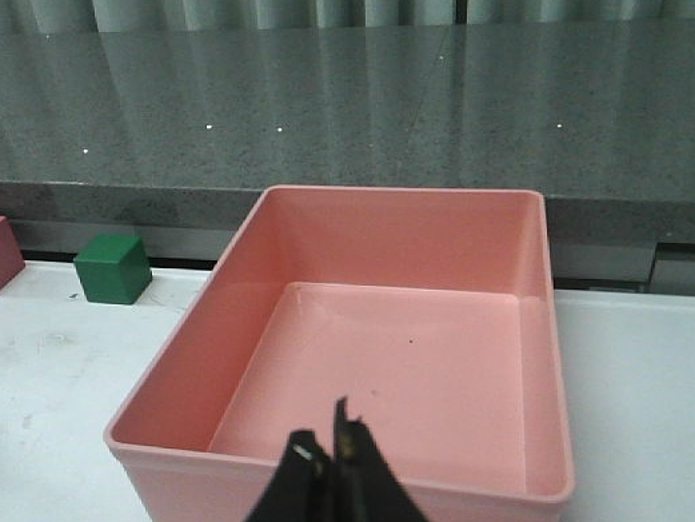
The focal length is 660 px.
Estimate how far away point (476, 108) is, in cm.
74.0
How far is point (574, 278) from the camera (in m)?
0.60
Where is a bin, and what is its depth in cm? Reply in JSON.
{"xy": [204, 354], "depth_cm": 45.9}
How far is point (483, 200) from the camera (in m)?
0.55
